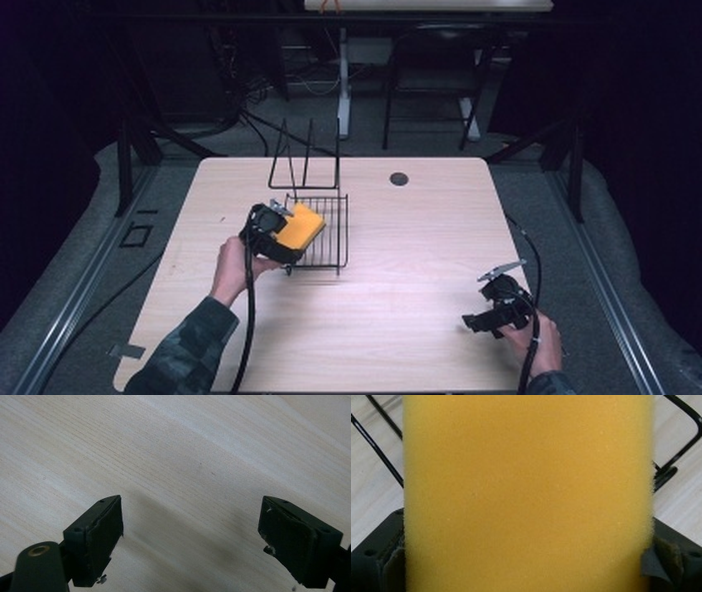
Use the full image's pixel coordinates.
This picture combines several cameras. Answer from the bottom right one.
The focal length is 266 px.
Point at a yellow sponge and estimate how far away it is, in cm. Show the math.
Position in the image: (528, 503)
Endpoints: (405, 506), (652, 505)
Apparent span = √((652 − 405)² + (506 − 505)²) = 247 px
Physical span ≈ 7.0 cm
Distance from the camera = focal length × physical span ÷ apparent span = 266 × 7.0 ÷ 247 = 7.5 cm
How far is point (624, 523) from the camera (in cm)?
7.3
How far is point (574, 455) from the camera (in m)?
0.071
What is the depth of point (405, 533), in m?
0.075
